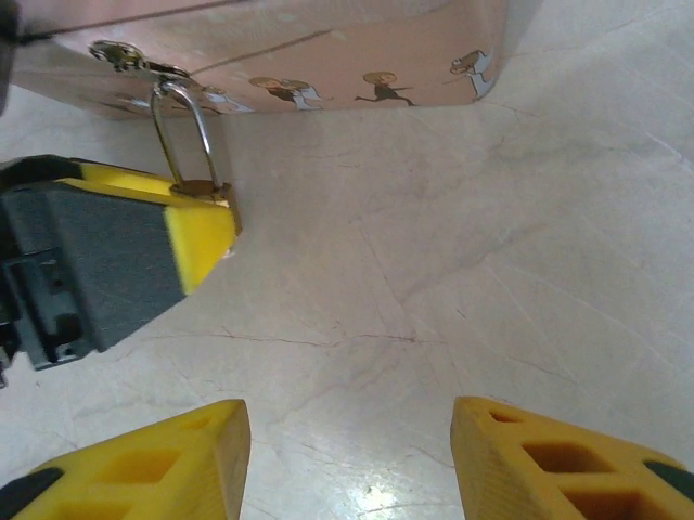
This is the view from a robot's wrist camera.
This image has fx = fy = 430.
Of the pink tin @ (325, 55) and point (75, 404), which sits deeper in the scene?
point (75, 404)

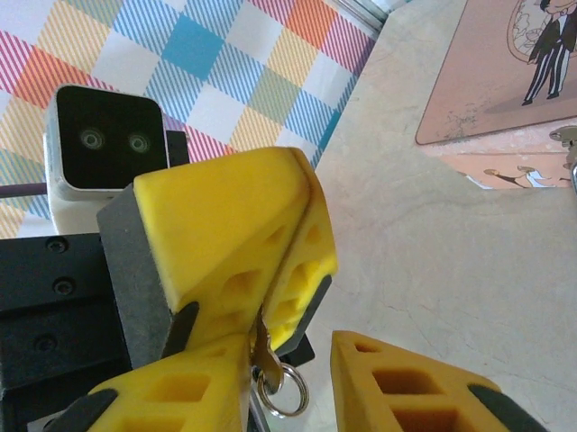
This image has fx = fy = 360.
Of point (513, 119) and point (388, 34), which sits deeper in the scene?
point (388, 34)

